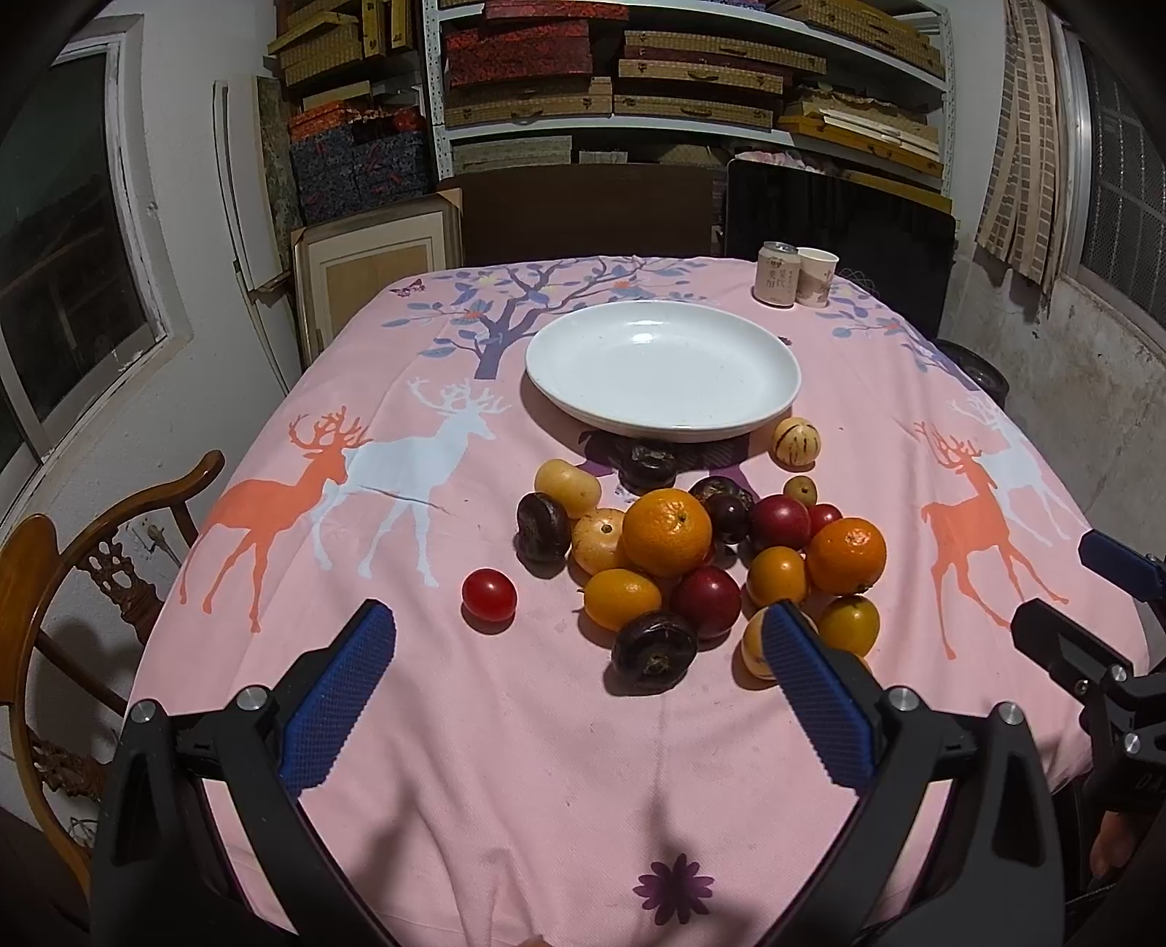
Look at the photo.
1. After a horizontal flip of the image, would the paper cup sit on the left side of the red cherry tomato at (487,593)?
yes
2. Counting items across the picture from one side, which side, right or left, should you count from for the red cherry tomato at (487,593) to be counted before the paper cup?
left
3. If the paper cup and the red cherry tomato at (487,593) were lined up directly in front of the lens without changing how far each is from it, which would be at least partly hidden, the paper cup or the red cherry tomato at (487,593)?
the paper cup
